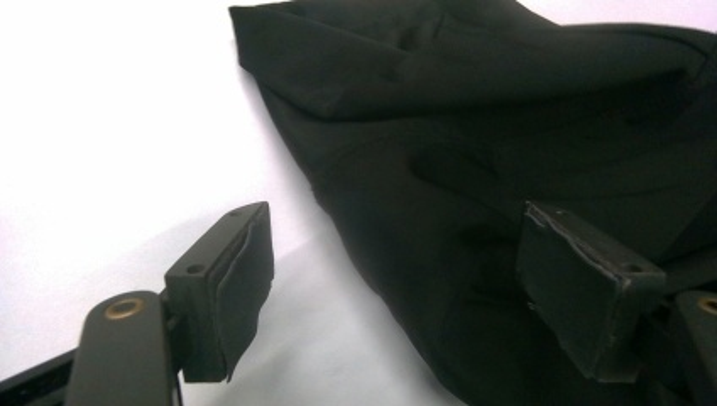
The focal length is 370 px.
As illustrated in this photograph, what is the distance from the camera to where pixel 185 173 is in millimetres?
134

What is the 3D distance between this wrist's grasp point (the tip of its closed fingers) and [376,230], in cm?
0.5

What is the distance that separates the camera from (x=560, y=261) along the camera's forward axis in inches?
3.14

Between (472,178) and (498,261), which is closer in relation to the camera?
(498,261)

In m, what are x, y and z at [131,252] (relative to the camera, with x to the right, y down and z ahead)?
(-0.073, 0.016, 0.118)

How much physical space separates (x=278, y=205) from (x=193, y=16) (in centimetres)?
11.3

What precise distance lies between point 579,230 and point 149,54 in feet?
0.578

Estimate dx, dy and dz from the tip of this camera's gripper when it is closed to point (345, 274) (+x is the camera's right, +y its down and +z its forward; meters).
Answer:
(-0.014, 0.016, 0.006)

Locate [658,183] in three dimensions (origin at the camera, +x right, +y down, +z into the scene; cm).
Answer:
(13.5, -0.9, 16.3)

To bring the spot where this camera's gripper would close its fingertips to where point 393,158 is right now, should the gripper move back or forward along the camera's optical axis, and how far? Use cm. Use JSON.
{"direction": "forward", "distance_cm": 2.9}

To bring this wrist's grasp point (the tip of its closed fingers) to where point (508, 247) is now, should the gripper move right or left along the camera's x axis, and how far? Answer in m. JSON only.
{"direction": "right", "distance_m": 0.040}

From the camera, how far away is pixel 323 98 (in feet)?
0.512

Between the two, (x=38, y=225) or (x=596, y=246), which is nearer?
(x=596, y=246)

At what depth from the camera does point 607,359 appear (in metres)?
0.068

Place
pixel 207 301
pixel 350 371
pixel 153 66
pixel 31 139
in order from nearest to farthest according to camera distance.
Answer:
pixel 207 301
pixel 350 371
pixel 31 139
pixel 153 66

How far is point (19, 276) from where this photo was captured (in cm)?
11.0

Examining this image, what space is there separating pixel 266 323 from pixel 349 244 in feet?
0.116

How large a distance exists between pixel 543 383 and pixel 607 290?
0.043 m

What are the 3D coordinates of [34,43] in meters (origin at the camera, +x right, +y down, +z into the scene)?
(-0.137, -0.068, 0.154)

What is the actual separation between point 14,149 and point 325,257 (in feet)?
0.384

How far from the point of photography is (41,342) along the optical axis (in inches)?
4.02

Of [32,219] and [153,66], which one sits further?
[153,66]

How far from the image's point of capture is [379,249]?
112mm

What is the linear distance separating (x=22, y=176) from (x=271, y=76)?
0.096 meters

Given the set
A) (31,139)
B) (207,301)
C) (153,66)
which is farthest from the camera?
(153,66)

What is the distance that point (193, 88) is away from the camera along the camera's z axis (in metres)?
0.154

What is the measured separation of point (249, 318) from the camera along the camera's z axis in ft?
0.255
